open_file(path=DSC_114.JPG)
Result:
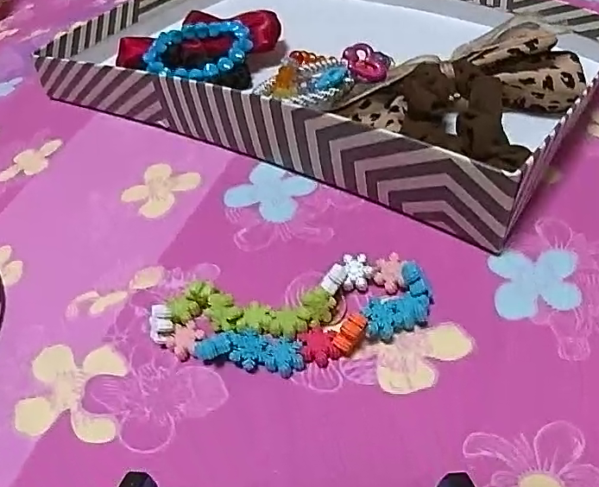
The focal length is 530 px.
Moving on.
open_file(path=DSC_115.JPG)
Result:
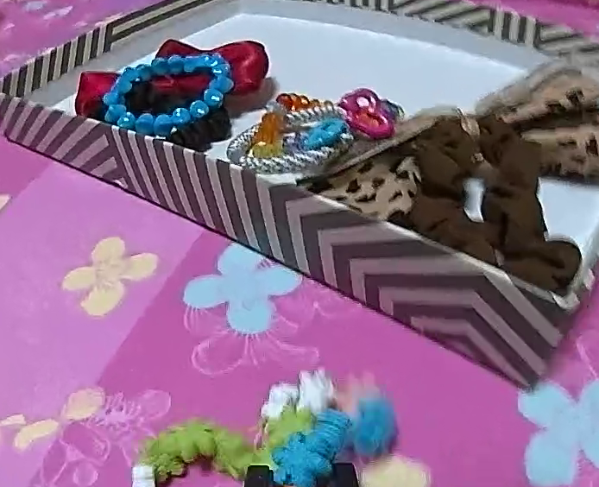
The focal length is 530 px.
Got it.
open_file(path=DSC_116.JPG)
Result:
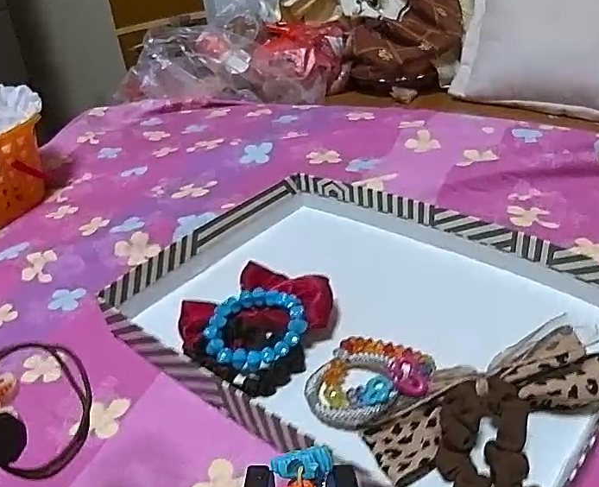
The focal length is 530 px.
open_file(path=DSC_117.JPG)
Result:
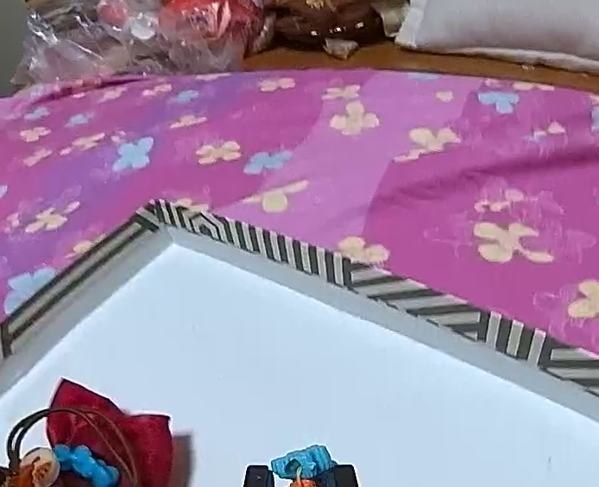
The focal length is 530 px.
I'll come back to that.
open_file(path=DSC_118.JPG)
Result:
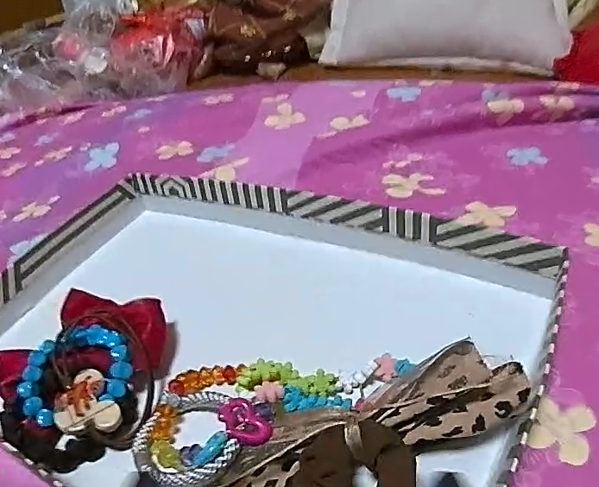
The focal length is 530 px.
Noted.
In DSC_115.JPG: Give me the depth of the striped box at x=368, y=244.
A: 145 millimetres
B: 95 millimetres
A
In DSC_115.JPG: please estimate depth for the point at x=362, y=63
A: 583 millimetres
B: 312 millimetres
B
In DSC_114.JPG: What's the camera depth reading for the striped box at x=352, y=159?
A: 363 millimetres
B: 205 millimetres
B
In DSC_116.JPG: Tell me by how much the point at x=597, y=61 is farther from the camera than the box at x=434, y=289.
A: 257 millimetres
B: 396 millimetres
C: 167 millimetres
B
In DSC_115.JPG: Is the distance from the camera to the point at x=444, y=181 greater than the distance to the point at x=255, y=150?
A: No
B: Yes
A
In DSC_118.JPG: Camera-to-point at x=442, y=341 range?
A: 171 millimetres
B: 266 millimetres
B
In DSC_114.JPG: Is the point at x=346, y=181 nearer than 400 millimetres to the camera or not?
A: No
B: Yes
B
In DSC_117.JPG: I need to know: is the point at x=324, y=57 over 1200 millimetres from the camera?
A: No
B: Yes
A
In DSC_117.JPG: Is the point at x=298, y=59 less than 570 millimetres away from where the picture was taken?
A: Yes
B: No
B
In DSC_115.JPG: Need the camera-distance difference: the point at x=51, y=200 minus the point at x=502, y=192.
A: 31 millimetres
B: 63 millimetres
B
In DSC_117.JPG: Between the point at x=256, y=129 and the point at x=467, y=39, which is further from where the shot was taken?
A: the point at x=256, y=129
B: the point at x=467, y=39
B
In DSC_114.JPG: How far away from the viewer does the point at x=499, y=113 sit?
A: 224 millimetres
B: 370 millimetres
A
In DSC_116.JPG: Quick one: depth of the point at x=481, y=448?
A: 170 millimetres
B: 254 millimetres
B
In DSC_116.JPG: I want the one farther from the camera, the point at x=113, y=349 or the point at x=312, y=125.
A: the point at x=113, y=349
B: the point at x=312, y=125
B
